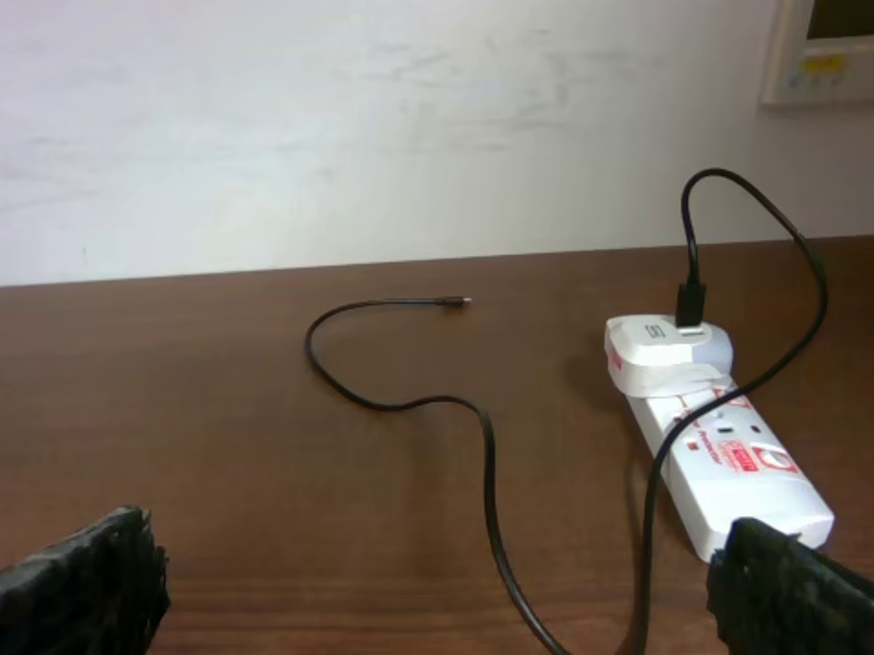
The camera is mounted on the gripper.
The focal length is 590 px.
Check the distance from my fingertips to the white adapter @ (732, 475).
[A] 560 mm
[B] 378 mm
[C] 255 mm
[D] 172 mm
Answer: [C] 255 mm
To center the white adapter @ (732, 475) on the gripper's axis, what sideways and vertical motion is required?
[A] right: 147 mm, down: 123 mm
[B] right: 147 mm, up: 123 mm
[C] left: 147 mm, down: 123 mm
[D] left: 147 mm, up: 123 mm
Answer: [A] right: 147 mm, down: 123 mm
